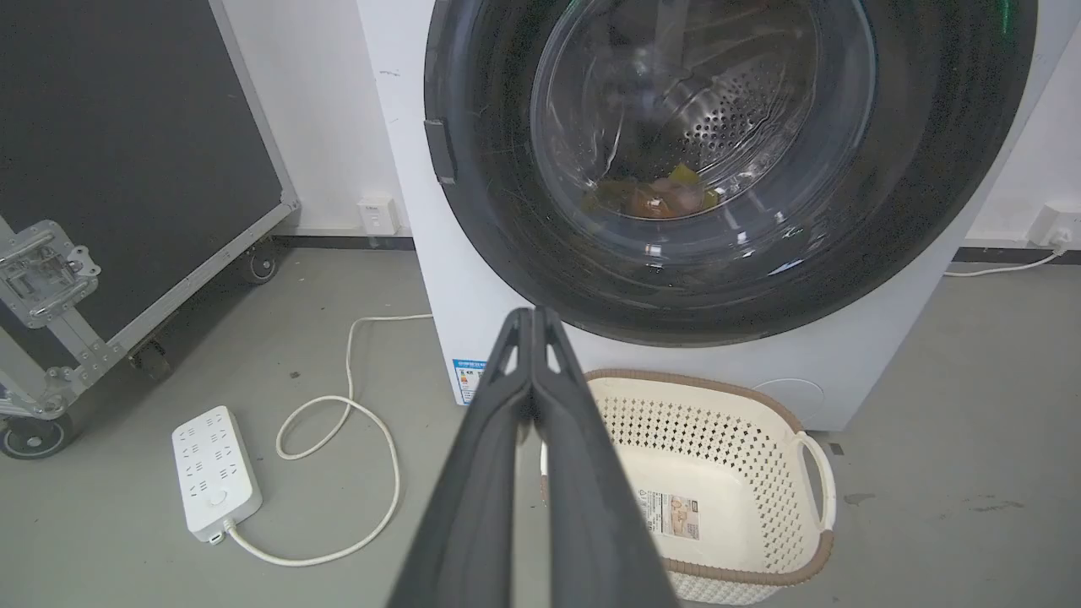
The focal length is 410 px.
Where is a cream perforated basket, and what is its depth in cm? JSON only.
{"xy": [711, 442], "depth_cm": 59.7}
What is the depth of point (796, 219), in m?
0.408
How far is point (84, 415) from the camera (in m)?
0.779
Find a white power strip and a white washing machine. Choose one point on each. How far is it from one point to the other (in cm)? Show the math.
White power strip: at (220, 491), depth ≈ 60.5 cm
White washing machine: at (699, 167), depth ≈ 44.1 cm
Offset in the image plane ≈ 78.8 cm
Depth offset = 60.5 - 44.1 = 16.4 cm
Total distance = √(offset in the image plane² + depth offset²) = √(78.8² + 16.4²) = 80.5 cm
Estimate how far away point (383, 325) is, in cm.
93.8
